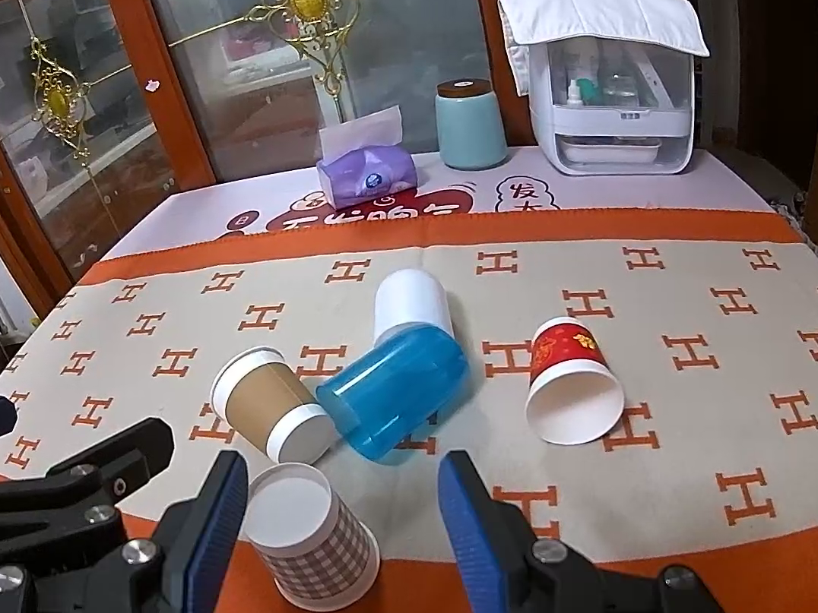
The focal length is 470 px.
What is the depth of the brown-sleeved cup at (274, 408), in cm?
36.4
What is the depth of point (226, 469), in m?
0.112
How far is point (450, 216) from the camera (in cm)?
59.4
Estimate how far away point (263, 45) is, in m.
0.749
